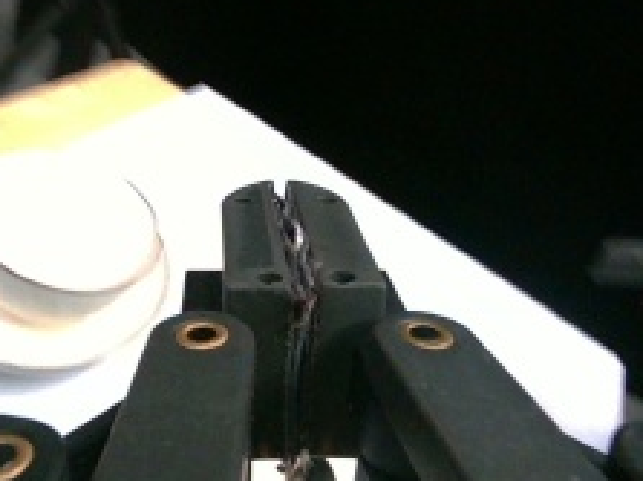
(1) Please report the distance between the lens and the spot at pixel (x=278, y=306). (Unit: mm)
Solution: approx. 82 mm
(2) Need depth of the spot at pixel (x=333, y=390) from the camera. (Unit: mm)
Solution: approx. 85 mm
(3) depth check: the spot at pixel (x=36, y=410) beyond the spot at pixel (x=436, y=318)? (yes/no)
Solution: yes
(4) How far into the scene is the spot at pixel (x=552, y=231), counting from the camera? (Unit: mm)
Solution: approx. 1151 mm
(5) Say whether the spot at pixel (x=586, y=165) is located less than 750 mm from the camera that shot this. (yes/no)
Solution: no
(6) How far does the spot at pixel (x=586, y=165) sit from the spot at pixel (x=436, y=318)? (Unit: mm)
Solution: approx. 1102 mm
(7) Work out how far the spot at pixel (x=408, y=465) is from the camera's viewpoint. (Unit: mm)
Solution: approx. 75 mm
